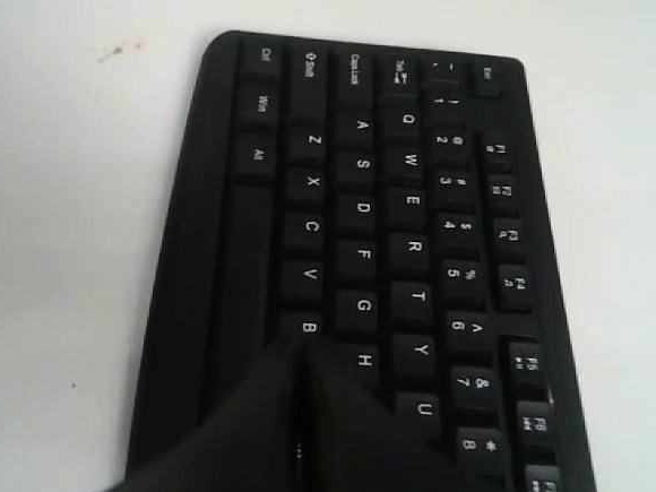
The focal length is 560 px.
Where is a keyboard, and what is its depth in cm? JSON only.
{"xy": [357, 200], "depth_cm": 20.9}
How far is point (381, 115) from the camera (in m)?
0.228
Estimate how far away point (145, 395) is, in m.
0.180
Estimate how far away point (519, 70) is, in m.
0.248
